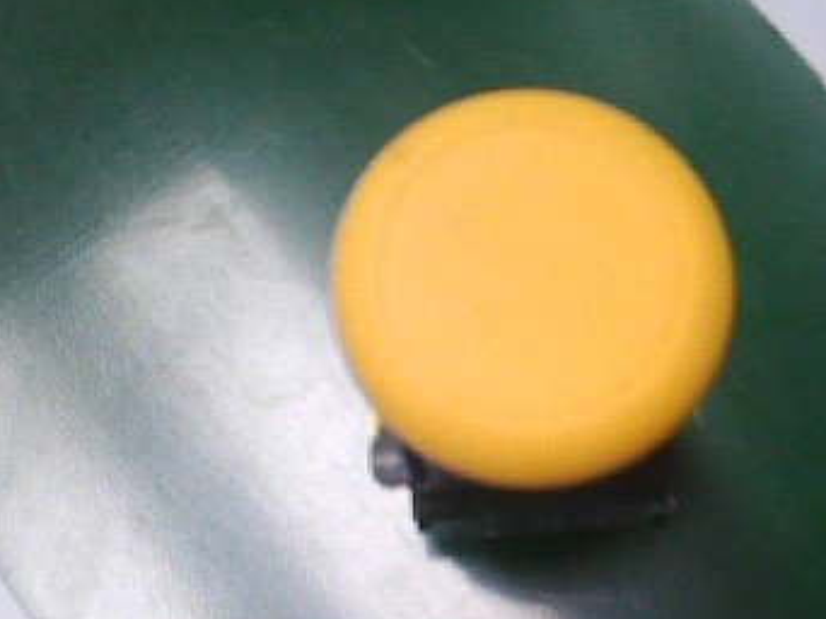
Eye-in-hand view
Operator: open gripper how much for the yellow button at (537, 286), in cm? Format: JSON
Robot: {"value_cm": 3.7}
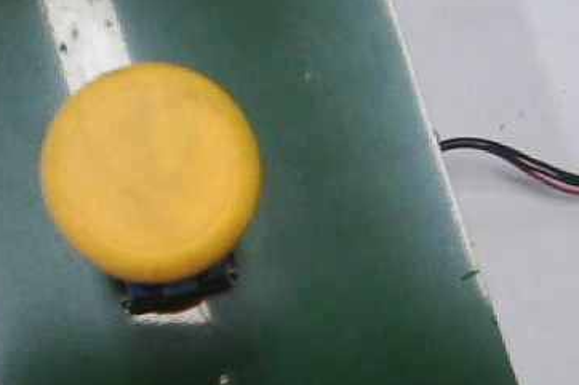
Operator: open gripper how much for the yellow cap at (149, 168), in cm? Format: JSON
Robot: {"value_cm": 3.9}
